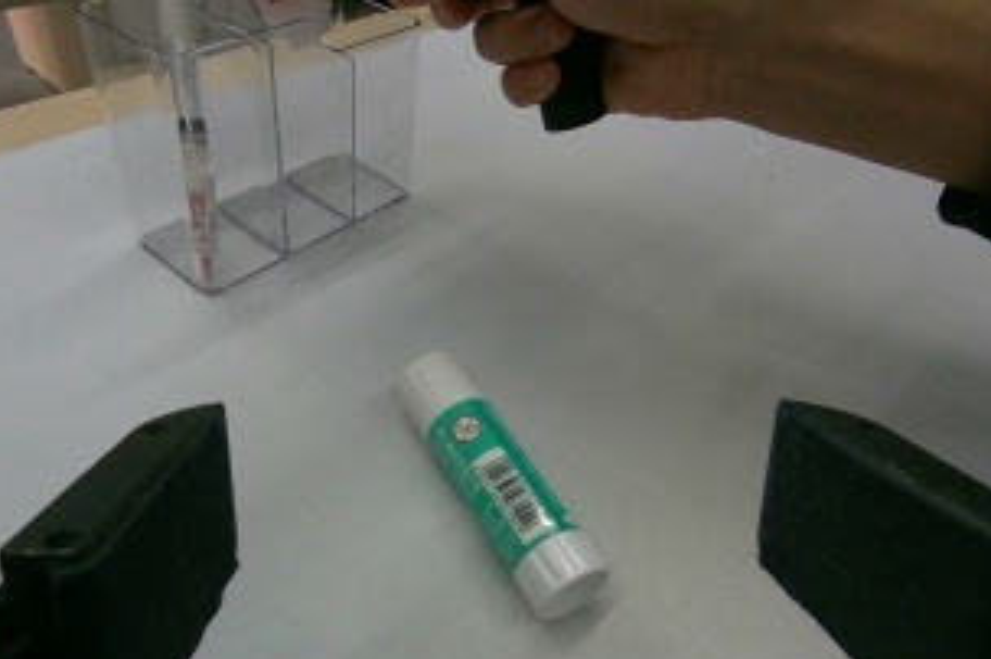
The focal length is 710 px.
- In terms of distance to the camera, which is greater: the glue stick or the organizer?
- The organizer is further away.
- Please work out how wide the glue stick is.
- About 0.9 inches across.
